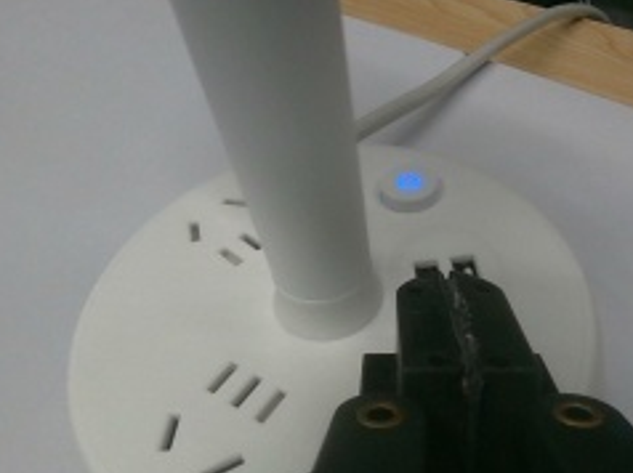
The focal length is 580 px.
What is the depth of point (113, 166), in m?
0.217
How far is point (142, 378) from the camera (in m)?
0.119
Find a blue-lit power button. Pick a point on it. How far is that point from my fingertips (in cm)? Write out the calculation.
Where the fingertips would meet: pixel (433, 328), depth ≈ 11.2 cm
Blue-lit power button: pixel (410, 189), depth ≈ 14.7 cm
Ahead = object depth − fingertip depth = 14.7 − 11.2 = 3.5 cm
Right of the fingertips ≈ -0.3 cm
Down from the fingertips ≈ -3.3 cm
Distance = √(ahead² + right² + down²) = √(3.5² + (-0.3)² + (-3.3)²) = 4.8 cm
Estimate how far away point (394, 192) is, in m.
0.147
